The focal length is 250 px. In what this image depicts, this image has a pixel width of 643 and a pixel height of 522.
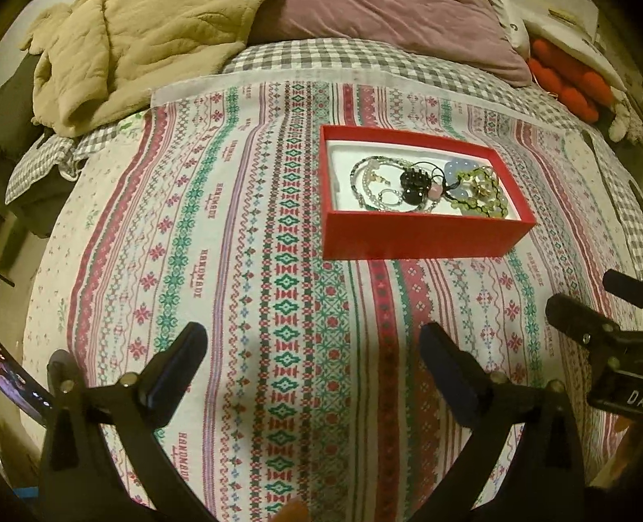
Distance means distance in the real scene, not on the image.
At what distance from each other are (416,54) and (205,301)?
2.103 feet

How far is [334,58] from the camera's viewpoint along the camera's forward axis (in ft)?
1.001

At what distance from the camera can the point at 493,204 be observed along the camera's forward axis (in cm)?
17.1

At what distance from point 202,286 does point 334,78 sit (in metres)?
0.315

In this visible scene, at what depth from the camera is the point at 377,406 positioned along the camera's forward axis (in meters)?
0.142

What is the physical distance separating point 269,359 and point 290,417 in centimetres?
4.1

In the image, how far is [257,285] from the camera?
0.572 ft

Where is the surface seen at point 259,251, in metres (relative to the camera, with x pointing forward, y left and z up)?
(0.186, 0.046, 0.007)

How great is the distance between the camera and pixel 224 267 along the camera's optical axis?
181 mm

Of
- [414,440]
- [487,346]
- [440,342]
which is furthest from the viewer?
[487,346]

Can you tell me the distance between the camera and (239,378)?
14.7cm

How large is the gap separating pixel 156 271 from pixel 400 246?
0.637 ft

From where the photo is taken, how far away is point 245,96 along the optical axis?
0.279 meters

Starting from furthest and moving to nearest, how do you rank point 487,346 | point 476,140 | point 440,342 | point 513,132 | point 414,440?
1. point 513,132
2. point 476,140
3. point 487,346
4. point 414,440
5. point 440,342

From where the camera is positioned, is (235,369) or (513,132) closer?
(235,369)

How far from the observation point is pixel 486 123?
0.298m

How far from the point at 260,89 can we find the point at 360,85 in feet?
0.452

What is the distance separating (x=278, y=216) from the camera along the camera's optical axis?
20.0 centimetres

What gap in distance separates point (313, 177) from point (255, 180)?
0.054m

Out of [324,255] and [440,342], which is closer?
[440,342]

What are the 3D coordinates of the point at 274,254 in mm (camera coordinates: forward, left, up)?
(185, 35, 5)

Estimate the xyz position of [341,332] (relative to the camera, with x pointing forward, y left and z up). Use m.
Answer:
(0.163, -0.014, -0.047)

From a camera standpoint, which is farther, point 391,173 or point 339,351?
point 391,173
